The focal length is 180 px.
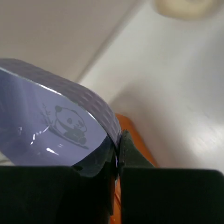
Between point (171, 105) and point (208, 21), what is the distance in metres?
0.197

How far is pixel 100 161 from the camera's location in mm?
84

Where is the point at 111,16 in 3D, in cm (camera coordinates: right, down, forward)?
(0.0, -23.9, 45.4)

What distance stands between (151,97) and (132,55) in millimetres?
132

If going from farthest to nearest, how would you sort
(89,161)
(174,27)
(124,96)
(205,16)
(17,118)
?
(124,96)
(174,27)
(205,16)
(17,118)
(89,161)

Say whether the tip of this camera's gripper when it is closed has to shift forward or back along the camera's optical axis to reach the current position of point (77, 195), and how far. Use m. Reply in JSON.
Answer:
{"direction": "back", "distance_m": 0.108}

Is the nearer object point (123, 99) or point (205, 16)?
point (205, 16)

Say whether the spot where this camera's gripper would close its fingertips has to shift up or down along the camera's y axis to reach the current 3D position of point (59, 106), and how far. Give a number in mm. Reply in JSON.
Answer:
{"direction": "up", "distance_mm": 23}

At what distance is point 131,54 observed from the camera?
50.9 cm

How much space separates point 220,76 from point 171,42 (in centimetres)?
14.1

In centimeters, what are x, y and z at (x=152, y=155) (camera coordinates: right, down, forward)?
(10.5, 11.3, 46.9)

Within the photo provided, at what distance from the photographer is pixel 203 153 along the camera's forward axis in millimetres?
385

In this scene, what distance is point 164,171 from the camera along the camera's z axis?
0.033m

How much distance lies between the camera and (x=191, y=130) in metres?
0.402

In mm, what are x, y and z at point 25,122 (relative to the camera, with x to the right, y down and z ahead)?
(-94, 11, 207)

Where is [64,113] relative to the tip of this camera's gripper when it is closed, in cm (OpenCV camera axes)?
(-5.2, -1.6, 3.2)

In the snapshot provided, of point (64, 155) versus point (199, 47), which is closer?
point (64, 155)

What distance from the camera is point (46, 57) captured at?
487 mm

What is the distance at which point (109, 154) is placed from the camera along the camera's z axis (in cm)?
9.3

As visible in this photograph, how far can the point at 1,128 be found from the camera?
20.1cm

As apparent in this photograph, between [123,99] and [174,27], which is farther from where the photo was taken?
[123,99]

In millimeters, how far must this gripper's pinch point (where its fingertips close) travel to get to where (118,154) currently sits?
54

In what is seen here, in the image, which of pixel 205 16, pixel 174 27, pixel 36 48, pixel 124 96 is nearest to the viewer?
pixel 205 16

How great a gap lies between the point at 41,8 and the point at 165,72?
0.983ft

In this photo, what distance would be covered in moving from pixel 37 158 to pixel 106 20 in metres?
0.381

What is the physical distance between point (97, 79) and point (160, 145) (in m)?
0.299

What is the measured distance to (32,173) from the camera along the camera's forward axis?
35 millimetres
